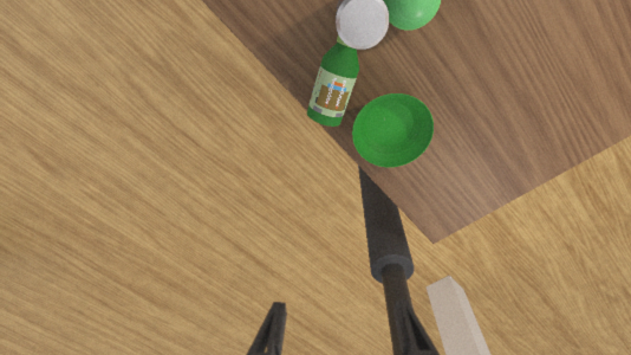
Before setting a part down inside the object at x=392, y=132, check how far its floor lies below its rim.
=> 31 mm
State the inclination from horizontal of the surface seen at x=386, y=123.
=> 0°
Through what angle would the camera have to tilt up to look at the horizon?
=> 57°
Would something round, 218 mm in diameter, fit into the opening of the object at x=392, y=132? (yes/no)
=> no
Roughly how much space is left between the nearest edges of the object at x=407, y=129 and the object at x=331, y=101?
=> 19 mm
